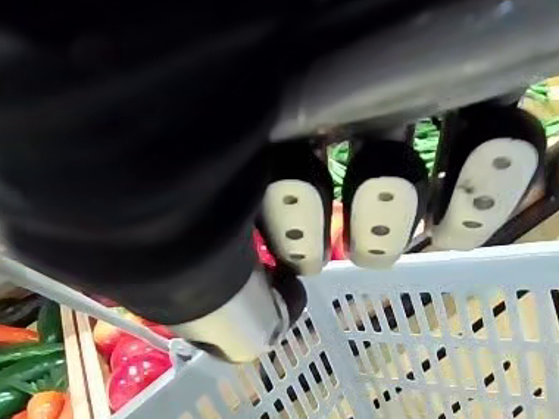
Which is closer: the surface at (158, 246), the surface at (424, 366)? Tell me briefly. That's the surface at (158, 246).
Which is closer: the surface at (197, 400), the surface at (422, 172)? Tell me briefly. That's the surface at (422, 172).
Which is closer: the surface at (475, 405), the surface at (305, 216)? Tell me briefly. That's the surface at (305, 216).
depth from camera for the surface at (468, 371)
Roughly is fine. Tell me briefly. The surface at (468, 371) sits about 11 inches away.
